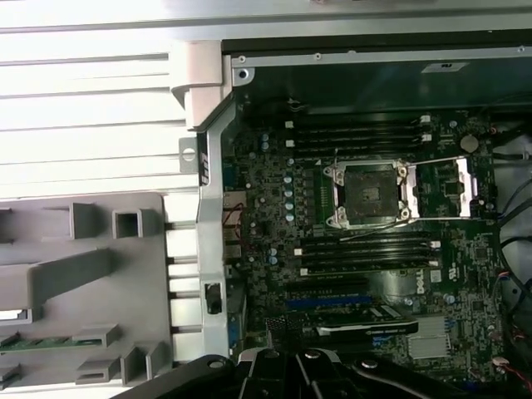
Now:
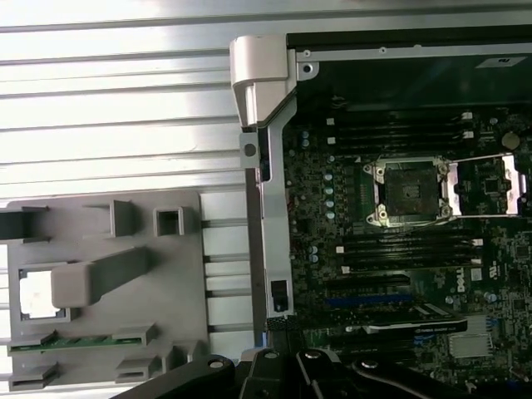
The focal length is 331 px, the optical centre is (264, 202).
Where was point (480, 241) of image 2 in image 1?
[438, 243]
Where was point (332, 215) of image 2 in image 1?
[291, 218]
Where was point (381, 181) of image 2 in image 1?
[341, 184]
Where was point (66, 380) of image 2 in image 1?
[28, 381]
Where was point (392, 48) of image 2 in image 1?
[328, 54]
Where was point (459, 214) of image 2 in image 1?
[417, 217]
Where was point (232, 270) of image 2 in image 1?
[194, 272]
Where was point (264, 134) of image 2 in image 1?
[204, 138]
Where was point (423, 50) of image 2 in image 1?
[359, 56]
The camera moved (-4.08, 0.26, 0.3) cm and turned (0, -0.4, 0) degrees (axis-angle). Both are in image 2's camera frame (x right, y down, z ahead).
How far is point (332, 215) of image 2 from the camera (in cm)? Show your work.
In image 1: (291, 218)
Lens distortion: small
Without the rotation = (291, 218) rotated by (0, 0.4, 0) degrees = (293, 218)
Disparity in x = 293 - 332 = -39 px
Pixels from centre = 293 - 264 = 29 px
Depth = (focal length * move right - pixels from centre * move ahead) / disparity = (331 * (-4.08) - 29 * 0.3) / (-39) = (-1350.48 - 8.7) / (-39) = -1359.18 / (-39) = 34.9 cm
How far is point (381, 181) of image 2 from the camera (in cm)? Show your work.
In image 1: (341, 184)
Lens distortion: small
Without the rotation = (341, 184) rotated by (0, 0.4, 0) degrees = (343, 184)
Disparity in x = 343 - 381 = -38 px
Pixels from centre = 343 - 264 = 79 px
Depth = (focal length * move right - pixels from centre * move ahead) / disparity = (331 * (-4.08) - 79 * 0.3) / (-38) = (-1350.48 - 23.7) / (-38) = -1374.18 / (-38) = 36.2 cm
